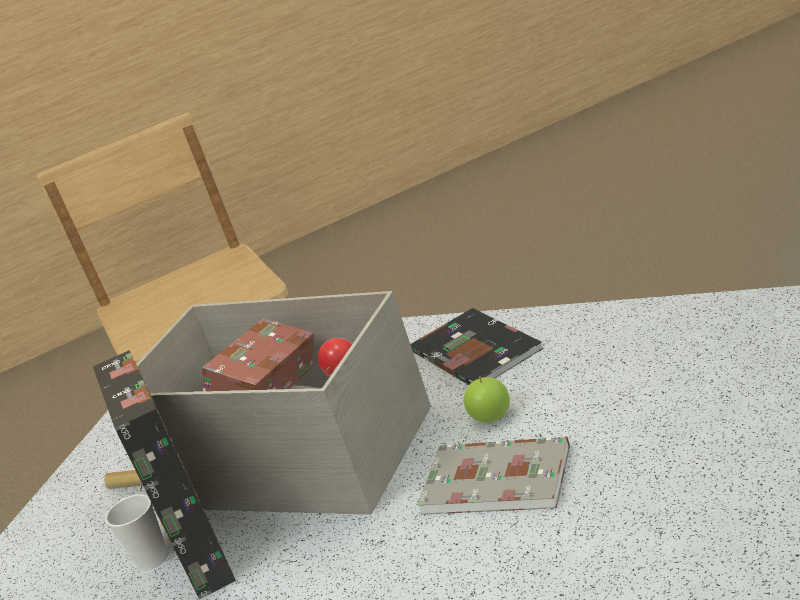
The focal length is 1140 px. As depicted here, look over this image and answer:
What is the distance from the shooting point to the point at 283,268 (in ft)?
13.33

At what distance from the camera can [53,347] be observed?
402.8 centimetres

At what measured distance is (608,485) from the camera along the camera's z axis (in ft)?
5.07

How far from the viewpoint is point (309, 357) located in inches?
71.08

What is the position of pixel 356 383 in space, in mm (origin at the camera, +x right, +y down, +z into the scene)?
(-62, 119, 1621)

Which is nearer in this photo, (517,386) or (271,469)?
(271,469)

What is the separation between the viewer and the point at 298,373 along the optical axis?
5.847 feet

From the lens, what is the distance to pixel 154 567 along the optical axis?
1675 mm

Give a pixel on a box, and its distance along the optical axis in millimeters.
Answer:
[162,474], 1496 millimeters

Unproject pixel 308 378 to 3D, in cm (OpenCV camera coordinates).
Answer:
(-15.3, 13.1, 189.6)

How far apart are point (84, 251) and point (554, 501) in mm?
1802

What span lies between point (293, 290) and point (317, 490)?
2261mm

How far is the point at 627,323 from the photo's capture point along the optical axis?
1.89 metres

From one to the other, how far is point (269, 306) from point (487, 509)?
511 millimetres

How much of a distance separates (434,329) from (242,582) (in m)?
0.65

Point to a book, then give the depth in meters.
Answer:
[476,347], 1.934 meters

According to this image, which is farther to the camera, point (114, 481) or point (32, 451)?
point (32, 451)

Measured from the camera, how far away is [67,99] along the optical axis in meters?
3.77

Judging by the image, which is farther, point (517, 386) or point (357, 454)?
point (517, 386)
